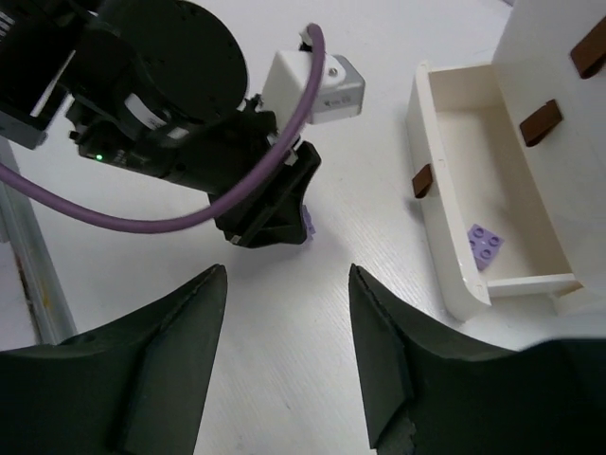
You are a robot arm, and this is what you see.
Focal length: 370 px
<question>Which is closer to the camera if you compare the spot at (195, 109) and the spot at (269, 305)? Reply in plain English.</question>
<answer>Depth-wise, of the spot at (195, 109) and the spot at (269, 305), the nearer is the spot at (195, 109).</answer>
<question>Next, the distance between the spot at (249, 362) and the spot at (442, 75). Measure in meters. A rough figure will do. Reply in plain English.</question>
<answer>From the spot at (249, 362) to the spot at (442, 75) it is 0.36 m.</answer>
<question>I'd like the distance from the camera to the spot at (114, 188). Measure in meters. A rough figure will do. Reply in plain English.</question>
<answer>The spot at (114, 188) is at a depth of 0.48 m.</answer>
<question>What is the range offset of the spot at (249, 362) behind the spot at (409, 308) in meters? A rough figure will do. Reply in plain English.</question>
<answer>Depth-wise, the spot at (249, 362) exceeds the spot at (409, 308) by 0.27 m.</answer>
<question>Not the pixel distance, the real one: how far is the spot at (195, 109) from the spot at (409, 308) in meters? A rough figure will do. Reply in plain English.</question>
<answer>The spot at (195, 109) and the spot at (409, 308) are 0.13 m apart.</answer>
